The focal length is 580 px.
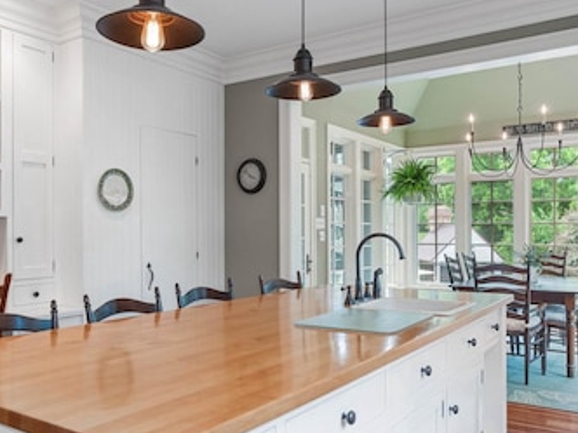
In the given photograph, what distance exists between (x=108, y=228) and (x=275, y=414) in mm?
3166

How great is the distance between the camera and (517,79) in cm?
721

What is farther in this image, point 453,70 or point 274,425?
point 453,70

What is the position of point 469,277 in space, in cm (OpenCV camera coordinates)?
(214, 73, 682)

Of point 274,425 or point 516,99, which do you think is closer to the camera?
point 274,425

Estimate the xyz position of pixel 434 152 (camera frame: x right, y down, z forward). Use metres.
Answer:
(2.02, -0.88, 8.07)

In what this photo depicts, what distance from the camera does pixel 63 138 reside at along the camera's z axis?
4.01 meters

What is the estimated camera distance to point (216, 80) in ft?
16.6

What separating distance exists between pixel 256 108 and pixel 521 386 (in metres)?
3.12

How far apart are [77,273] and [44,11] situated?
1769mm

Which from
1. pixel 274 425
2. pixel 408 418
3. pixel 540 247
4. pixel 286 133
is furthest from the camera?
pixel 540 247

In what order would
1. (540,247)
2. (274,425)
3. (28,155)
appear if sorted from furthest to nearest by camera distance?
(540,247) > (28,155) > (274,425)

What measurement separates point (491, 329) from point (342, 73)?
241cm

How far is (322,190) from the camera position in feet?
21.2

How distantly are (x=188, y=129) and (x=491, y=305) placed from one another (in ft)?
9.68

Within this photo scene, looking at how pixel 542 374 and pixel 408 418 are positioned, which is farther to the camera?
pixel 542 374

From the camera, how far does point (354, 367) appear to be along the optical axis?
1.49 m

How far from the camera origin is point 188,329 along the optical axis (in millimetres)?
2114

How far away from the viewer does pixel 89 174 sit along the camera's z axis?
156 inches

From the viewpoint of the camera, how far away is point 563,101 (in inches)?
279

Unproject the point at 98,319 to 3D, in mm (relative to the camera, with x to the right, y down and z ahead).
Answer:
(-825, 447, 2486)

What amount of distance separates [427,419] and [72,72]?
323cm

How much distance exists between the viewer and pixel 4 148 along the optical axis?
3.70 meters
